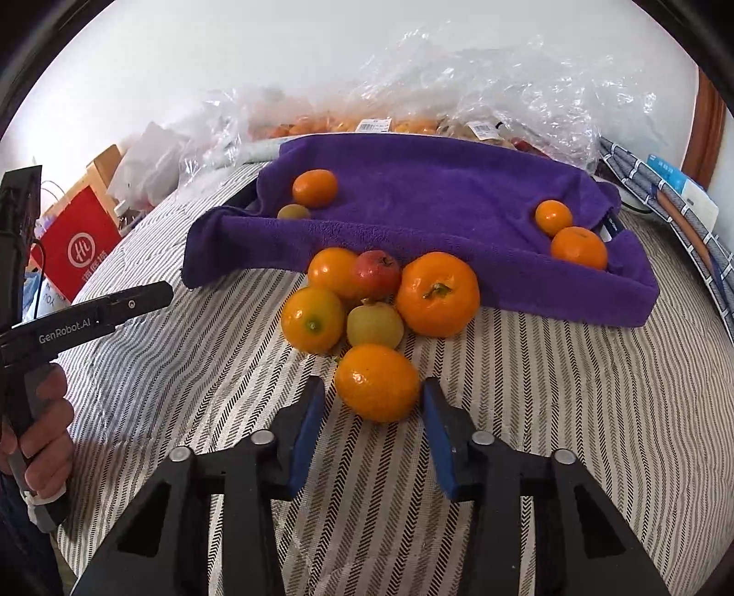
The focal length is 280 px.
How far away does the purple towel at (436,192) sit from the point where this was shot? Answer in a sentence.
Along the camera's viewing axis, the purple towel at (436,192) is 23.7 centimeters out.
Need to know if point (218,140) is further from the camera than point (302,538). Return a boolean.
true
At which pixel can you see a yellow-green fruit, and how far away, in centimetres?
(374,325), 12.8 centimeters
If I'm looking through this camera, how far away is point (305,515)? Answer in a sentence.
In camera coordinates, point (305,515) has a depth of 9.2 centimeters.
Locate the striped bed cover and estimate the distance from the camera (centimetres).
(574,413), 10.8 centimeters
